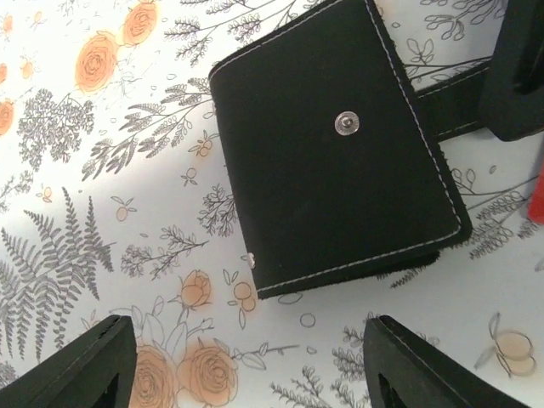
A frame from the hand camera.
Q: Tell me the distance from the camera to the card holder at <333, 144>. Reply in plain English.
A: It's 142 millimeters away.
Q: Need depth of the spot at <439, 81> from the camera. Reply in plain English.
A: Depth: 142 millimeters.
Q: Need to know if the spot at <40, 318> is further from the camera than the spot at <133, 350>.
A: Yes
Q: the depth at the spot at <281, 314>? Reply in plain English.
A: It's roughly 157 millimeters from the lens.
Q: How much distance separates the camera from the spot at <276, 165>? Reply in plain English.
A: I'd say 151 millimeters.
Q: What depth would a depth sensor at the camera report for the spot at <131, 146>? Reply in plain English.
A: Close to 206 millimeters.
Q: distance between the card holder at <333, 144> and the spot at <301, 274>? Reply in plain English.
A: It's about 51 millimeters.
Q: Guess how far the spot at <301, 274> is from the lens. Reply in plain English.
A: Around 141 millimeters.
